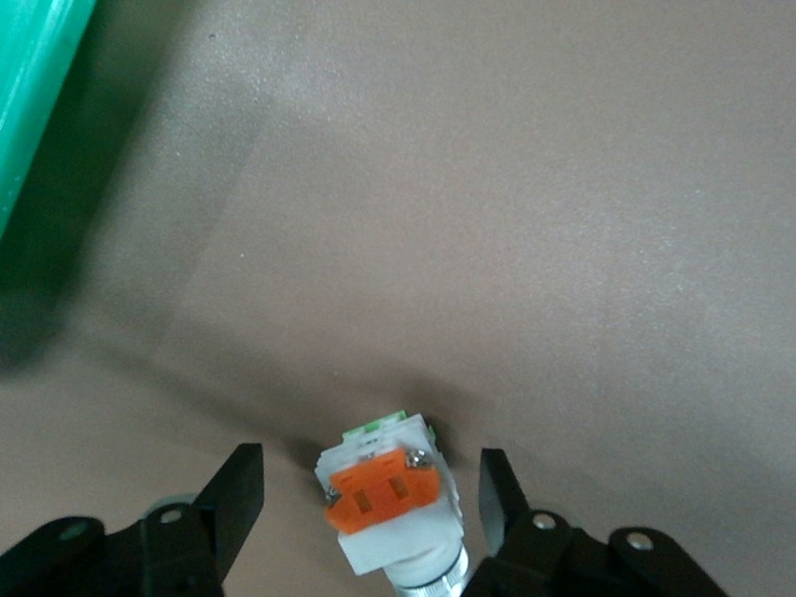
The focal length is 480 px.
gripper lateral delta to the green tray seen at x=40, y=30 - Left by 8 centimeters.
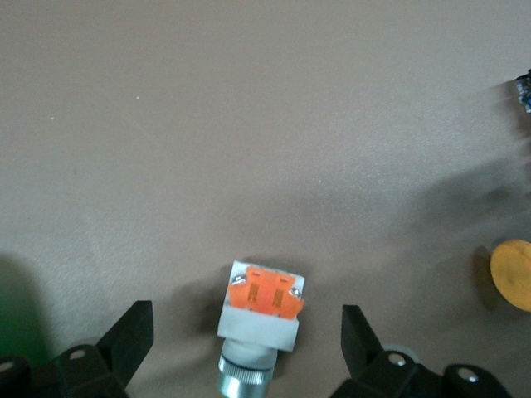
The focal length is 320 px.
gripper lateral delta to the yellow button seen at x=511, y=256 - Right by 14 centimeters.
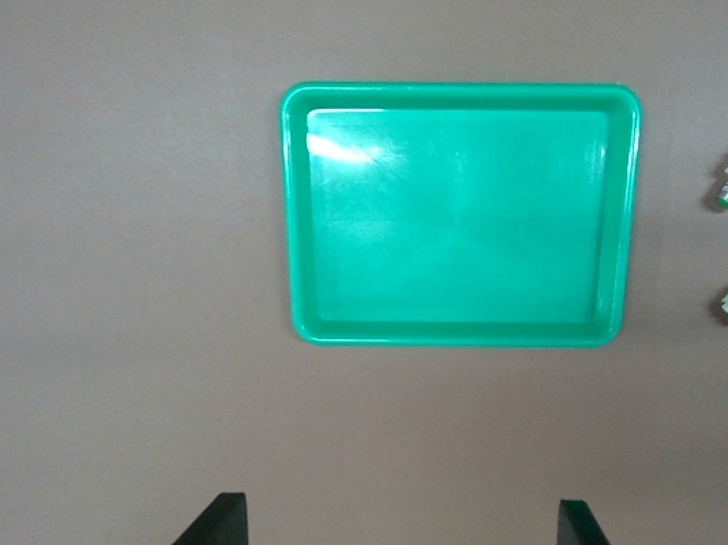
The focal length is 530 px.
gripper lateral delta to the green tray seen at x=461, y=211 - Right by 3 centimeters.
